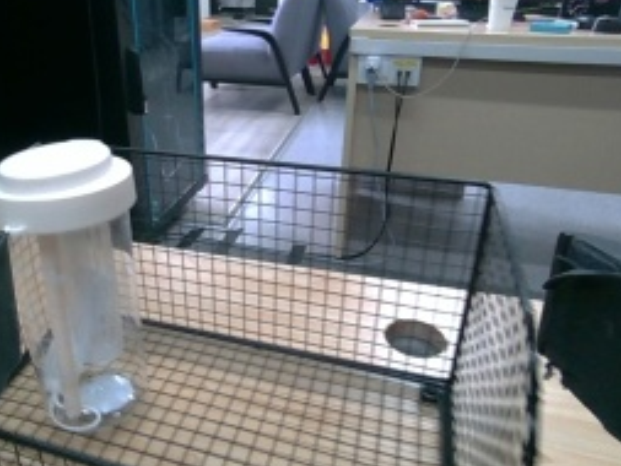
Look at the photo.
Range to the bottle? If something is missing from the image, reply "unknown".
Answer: 28.8 cm.
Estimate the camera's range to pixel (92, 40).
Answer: 128.9 cm.
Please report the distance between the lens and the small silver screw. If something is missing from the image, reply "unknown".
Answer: unknown
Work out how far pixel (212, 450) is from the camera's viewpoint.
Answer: 34.6 cm.
